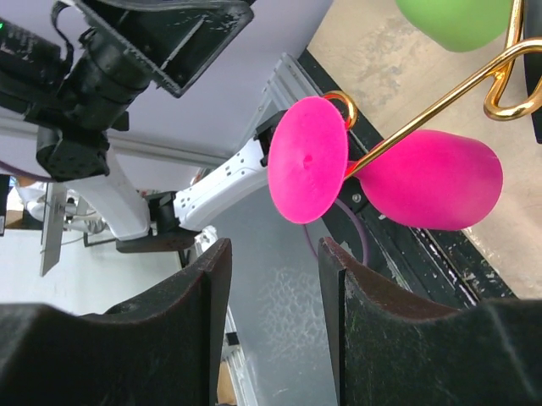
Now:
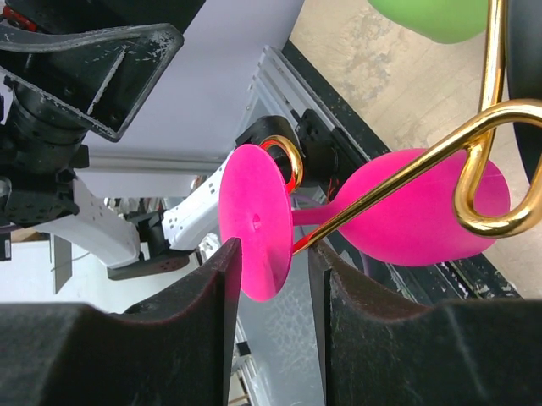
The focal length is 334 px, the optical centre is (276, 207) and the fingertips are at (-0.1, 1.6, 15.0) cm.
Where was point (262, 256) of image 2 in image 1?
[313, 186]
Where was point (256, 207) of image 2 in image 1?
[311, 148]
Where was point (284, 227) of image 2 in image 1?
[336, 163]
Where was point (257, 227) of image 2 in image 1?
[308, 166]
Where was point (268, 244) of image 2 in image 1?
[317, 177]
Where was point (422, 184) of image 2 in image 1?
[436, 153]
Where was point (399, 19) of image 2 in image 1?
[420, 25]
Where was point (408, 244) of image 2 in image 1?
[419, 207]
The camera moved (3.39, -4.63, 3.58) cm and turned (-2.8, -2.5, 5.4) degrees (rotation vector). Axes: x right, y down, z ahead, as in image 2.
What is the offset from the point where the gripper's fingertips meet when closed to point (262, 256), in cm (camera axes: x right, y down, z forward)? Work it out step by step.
In image 1: (313, 186)
Lens distortion: small
Corrected for the turn = (313, 186) rotated by (2.8, 2.5, -5.4) degrees = (325, 165)
Disparity in y = 165 - 256 = -91 px
Pixels from centre = 165 - 207 = -42 px
Depth = (focal length * move down - pixels from centre * move ahead) / disparity = (334 * (-4.63) - (-42) * 3.58) / (-91) = (-1546.42 - (-150.36)) / (-91) = -1396.06 / (-91) = 15.3 cm
Right of the camera = (x - centre x) * depth / focal length = (262 - 276) * 15.3 / 334 = -0.6 cm
Down from the camera = (y - centre y) * depth / focal length = (256 - 207) * 15.3 / 334 = 2.2 cm
From the fingertips = (right, down, depth) - fingertips = (-0.6, 2.2, 15.3) - (-0.1, 1.6, 15.0) = (-0.5, 0.6, 0.3) cm
Would the fingertips close on that exact spot? yes
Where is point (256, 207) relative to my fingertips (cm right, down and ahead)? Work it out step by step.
In image 1: (311, 148)
Lens distortion: small
Corrected for the turn = (311, 148) rotated by (2.8, 2.5, -5.4) degrees = (320, 127)
Disparity in y = 127 - 207 = -80 px
Pixels from centre = 127 - 207 = -80 px
Depth = (focal length * move down - pixels from centre * move ahead) / disparity = (334 * (-4.63) - (-80) * 3.58) / (-80) = (-1546.42 - (-286.4)) / (-80) = -1260.02 / (-80) = 15.8 cm
Right of the camera = (x - centre x) * depth / focal length = (256 - 276) * 15.8 / 334 = -0.9 cm
Down from the camera = (y - centre y) * depth / focal length = (207 - 207) * 15.8 / 334 = 0.0 cm
From the fingertips = (right, down, depth) - fingertips = (-0.9, 0.0, 15.8) - (-0.1, 1.6, 15.0) = (-0.8, -1.6, 0.8) cm
Would the fingertips close on that exact spot? no
